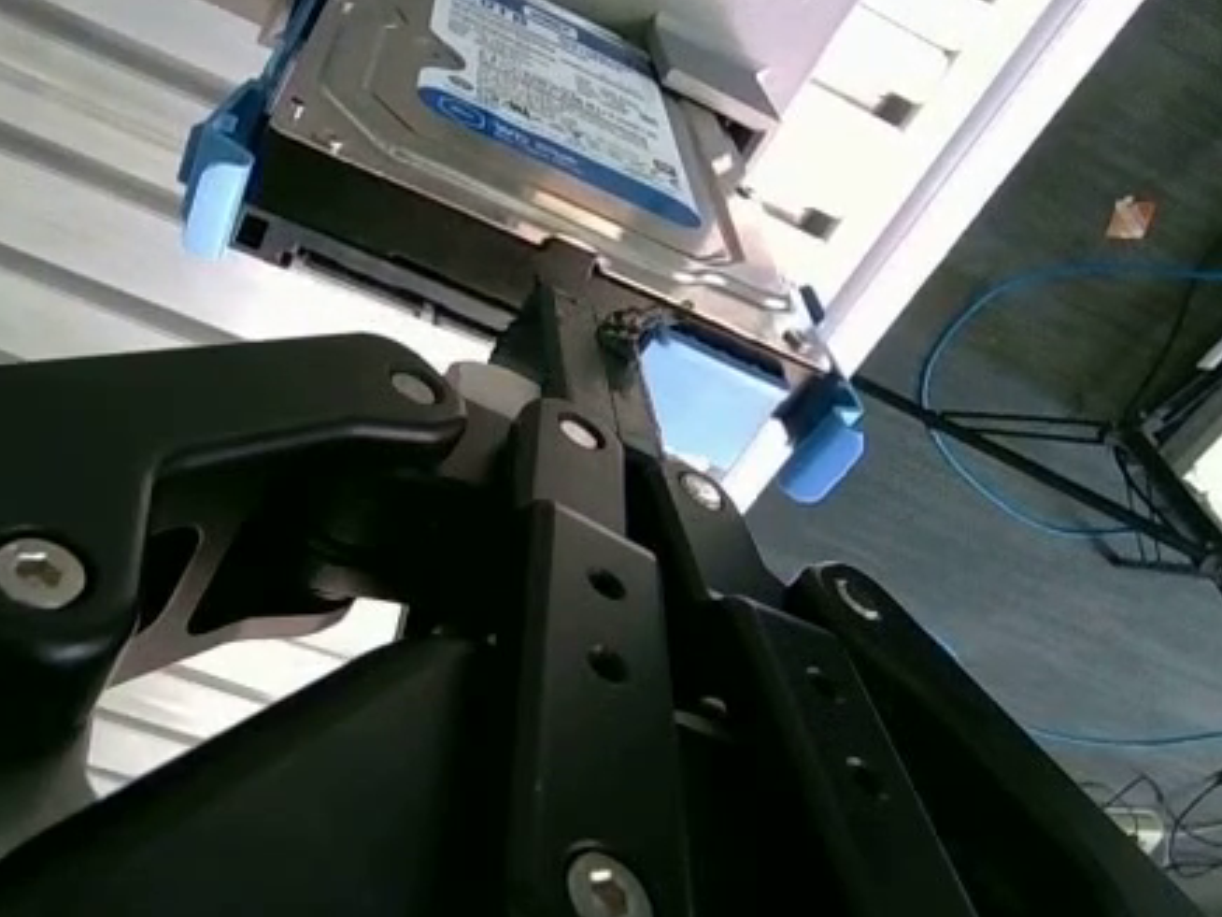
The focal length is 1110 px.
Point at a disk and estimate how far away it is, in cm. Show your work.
Pixel: (545, 96)
Endpoints: (317, 25), (758, 220)
Size in pixels = sqrt((758 - 317)^2 + (220 - 25)^2) = 482 px
True size ≈ 9.5 cm
Distance from the camera = focal length * true size / size in pixels = 1110 * 9.5 / 482 = 21.9 cm
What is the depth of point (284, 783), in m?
0.070
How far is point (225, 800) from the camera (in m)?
0.067
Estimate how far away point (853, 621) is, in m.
0.111
